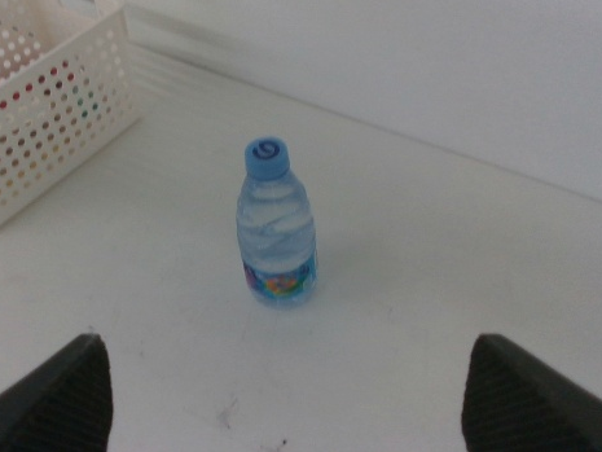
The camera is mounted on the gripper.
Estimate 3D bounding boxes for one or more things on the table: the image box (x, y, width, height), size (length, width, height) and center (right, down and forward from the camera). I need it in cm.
blue plastic water bottle: [237, 137, 80, 171]; [5.5, 3.8, 17.9]; [-1.9, 1.5, 46.7] cm

